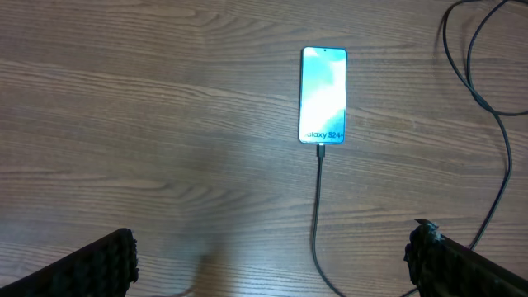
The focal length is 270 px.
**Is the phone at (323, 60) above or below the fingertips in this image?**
In the image, the phone at (323, 60) is above the fingertips.

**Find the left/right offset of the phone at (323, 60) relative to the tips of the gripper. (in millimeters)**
97 millimeters right.

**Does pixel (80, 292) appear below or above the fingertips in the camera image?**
Pixel (80, 292) appears below the fingertips in the camera image.

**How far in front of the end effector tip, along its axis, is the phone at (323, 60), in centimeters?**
Looks like 38.8 centimeters.

